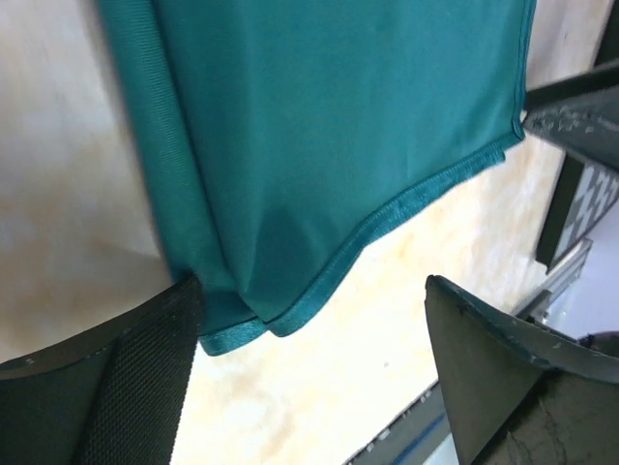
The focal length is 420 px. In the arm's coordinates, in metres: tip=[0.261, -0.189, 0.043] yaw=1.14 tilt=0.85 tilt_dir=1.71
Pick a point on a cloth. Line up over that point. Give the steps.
Cloth: at (319, 108)
Spot straight below the gripper: (270, 262)
Error right in the picture ≈ 0.031 m
Error up in the picture ≈ 0.054 m
Picture right, in the arm's axes = (cos(yaw), sin(yaw)) = (cos(1.14), sin(1.14)) = (0.418, 0.909)
Picture up, in the arm's axes = (-sin(yaw), cos(yaw)) = (-0.909, 0.418)
Move = error right · picture right + error up · picture up = 0.031 · (0.418, 0.909) + 0.054 · (-0.909, 0.418) = (-0.036, 0.051) m
New position = tip + move = (0.261, -0.189) + (-0.036, 0.051) = (0.225, -0.138) m
Length of the move = √((-0.036)² + 0.051²) = 0.062 m
Already lined up (within 0.02 m)? 0.062 ≥ 0.02, so no
